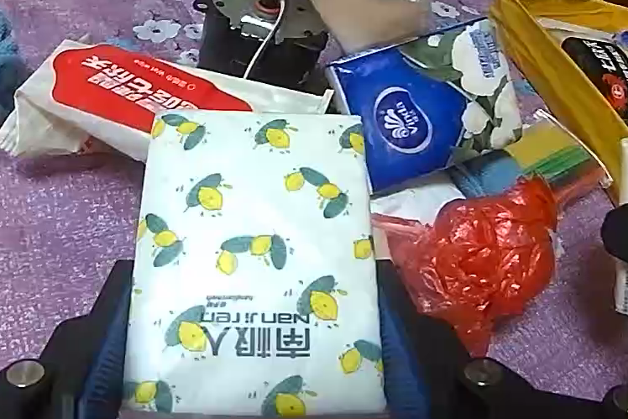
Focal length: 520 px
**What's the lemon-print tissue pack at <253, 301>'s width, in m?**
0.050 m

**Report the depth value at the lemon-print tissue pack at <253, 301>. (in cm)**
About 9.7 cm from the camera.

